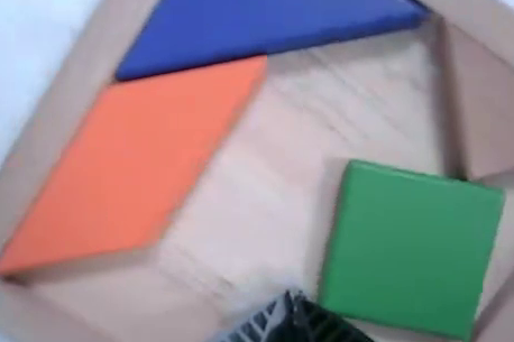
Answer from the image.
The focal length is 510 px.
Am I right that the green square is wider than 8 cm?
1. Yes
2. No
2
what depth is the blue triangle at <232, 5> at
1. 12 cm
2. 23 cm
1
